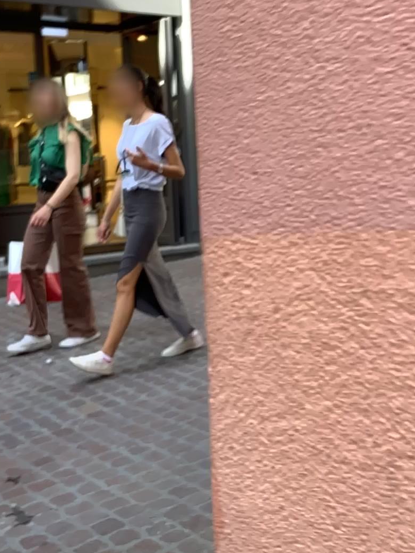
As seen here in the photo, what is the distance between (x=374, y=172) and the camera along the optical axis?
4.99 ft

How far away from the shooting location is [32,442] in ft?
12.4

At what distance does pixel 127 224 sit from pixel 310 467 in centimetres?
328

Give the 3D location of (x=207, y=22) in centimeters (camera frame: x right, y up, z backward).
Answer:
(0, 53, -176)

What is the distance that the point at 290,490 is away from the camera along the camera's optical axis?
178 centimetres

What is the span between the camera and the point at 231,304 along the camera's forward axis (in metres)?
1.83

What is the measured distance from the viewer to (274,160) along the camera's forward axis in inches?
66.3

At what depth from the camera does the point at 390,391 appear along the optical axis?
1.56m

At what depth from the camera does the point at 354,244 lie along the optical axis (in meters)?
1.58

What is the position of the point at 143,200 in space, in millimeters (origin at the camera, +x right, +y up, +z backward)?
(-356, 424, -4771)

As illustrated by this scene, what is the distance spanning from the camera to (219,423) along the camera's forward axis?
1.91 m

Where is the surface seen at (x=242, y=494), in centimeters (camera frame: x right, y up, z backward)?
(8, -47, -187)

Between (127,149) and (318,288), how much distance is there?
327cm

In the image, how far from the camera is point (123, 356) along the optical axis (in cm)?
492
